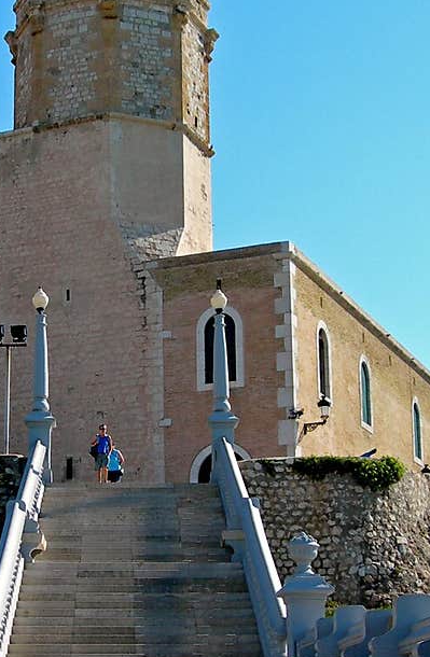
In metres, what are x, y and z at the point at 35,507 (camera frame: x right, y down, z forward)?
(-2.62, 2.62, 19.37)

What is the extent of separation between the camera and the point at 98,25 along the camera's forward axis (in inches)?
1235

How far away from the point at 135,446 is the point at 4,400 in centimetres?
347

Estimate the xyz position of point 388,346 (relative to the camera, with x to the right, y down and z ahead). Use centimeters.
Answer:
(447, 47, 3494)

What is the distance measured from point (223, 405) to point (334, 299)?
27.1ft

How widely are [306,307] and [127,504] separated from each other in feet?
30.4

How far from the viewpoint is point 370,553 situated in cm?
2466

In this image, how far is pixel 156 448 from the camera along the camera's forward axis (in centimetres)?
2781

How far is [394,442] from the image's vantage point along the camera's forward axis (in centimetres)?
3423

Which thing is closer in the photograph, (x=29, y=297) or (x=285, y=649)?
(x=285, y=649)

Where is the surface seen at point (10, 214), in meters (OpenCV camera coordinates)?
(-4.81, -2.67, 31.47)

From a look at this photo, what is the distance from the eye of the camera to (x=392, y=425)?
34.3 meters

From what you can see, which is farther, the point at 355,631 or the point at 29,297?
the point at 29,297

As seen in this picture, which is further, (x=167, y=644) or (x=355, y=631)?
(x=167, y=644)

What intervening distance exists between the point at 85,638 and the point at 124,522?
4.22m

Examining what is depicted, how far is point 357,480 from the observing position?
2502cm

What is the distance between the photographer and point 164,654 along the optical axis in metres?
14.8

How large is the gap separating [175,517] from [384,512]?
22.0 feet

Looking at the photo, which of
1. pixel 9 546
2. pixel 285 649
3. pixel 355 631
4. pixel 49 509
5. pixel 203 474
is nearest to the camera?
pixel 355 631

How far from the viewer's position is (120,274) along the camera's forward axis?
29.6 m

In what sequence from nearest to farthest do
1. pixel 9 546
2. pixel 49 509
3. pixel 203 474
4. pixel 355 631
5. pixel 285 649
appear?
1. pixel 355 631
2. pixel 285 649
3. pixel 9 546
4. pixel 49 509
5. pixel 203 474

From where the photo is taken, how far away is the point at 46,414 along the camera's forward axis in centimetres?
2343

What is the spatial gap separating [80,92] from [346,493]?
12.1m
